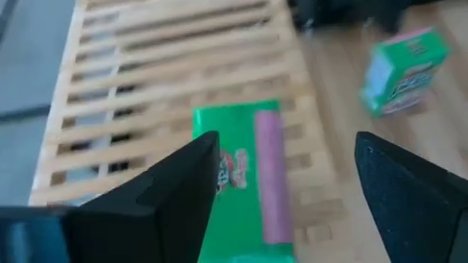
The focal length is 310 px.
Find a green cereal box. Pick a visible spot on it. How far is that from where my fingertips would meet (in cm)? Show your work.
Where the fingertips would meet: at (292, 147), depth ≈ 11.0 cm
Green cereal box: at (409, 56), depth ≈ 35.7 cm
Ahead = object depth − fingertip depth = 35.7 − 11.0 = 24.7 cm
Right of the fingertips ≈ 15.8 cm
Down from the fingertips ≈ -6.1 cm
Total distance = √(ahead² + right² + down²) = √(24.7² + 15.8² + (-6.1)²) = 29.9 cm
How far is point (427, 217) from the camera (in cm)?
6.9
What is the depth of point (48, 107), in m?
1.594
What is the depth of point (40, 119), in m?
1.555
